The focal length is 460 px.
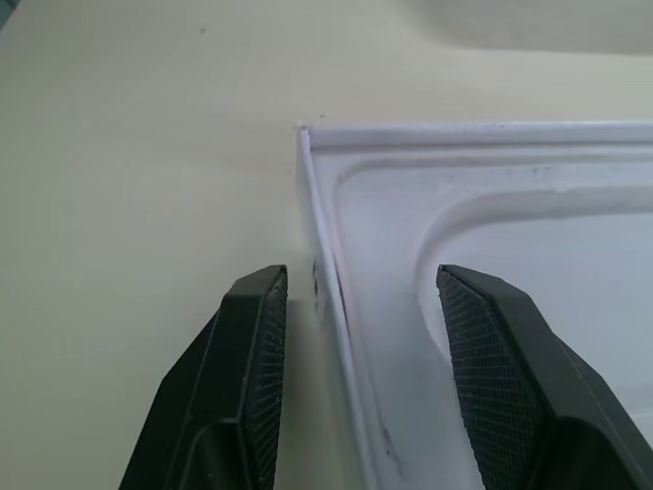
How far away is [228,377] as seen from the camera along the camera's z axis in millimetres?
63

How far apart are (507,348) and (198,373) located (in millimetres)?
44

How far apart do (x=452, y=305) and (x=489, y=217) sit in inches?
1.75

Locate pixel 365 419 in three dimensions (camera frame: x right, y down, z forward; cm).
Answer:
(0.7, 3.2, 8.4)

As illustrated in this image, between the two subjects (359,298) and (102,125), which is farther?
(102,125)

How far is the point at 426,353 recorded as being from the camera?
0.094 meters

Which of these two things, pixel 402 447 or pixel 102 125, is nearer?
pixel 402 447

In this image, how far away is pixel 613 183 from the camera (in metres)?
0.127

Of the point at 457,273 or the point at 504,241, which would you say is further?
the point at 504,241

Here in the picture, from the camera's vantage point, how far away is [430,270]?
0.369ft

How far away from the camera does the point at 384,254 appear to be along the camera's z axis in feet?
0.343

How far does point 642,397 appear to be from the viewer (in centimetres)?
10.3

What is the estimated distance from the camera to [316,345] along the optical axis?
9.6 centimetres

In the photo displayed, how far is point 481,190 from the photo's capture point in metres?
0.119

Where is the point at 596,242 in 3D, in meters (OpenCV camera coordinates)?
(0.075, -0.001, 0.127)

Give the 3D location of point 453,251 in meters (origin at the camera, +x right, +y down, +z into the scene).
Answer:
(0.033, 0.002, 0.118)

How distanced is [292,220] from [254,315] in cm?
4.2

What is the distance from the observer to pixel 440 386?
0.091 metres

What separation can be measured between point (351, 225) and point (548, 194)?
2.26 inches

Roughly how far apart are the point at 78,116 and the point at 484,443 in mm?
131
